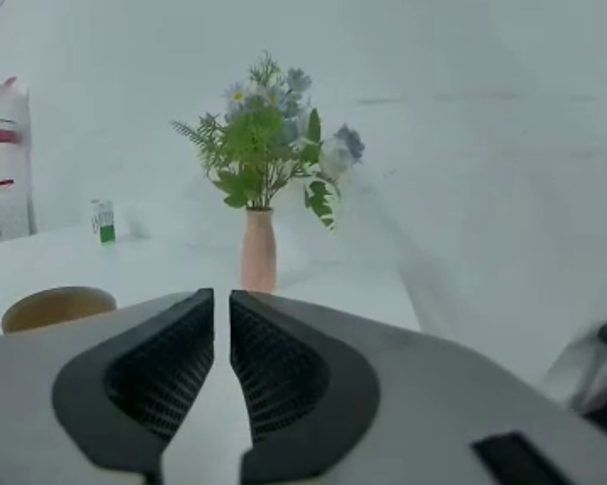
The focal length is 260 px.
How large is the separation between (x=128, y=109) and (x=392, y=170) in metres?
0.662

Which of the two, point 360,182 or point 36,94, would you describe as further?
point 36,94

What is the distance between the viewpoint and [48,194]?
2.139 feet

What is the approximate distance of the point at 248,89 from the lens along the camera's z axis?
0.769 ft

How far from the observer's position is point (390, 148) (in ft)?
1.502

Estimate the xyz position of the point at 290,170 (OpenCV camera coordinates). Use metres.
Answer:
(-0.013, -0.084, 0.297)

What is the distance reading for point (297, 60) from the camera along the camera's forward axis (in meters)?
0.426

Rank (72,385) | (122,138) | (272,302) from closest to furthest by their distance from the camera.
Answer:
(72,385)
(272,302)
(122,138)

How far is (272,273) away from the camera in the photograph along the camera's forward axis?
40.6cm

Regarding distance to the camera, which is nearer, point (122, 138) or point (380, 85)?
point (380, 85)

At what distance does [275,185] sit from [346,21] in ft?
1.219

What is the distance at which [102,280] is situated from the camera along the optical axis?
357mm

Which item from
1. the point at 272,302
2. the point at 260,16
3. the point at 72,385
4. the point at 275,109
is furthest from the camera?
the point at 260,16

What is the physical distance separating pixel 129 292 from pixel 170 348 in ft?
1.145

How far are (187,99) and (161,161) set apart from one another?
17.0cm

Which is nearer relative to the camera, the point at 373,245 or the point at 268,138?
the point at 268,138

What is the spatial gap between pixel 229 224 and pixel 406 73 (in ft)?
1.526

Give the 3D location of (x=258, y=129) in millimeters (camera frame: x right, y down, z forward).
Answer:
(-44, -119, 253)

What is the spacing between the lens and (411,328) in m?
0.343

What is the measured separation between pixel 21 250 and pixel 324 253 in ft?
2.290

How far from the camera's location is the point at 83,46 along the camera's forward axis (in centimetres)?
46.0

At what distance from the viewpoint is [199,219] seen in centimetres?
55.8

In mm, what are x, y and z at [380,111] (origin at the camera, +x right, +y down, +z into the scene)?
(152, -228, 439)
